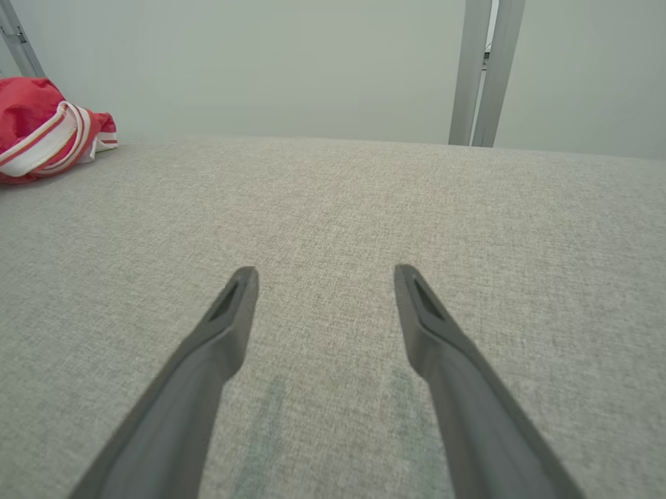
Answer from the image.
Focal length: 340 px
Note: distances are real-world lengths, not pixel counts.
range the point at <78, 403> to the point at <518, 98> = 64.4 centimetres
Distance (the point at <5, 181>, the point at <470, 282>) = 41.3 centimetres
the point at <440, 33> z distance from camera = 51.7 centimetres
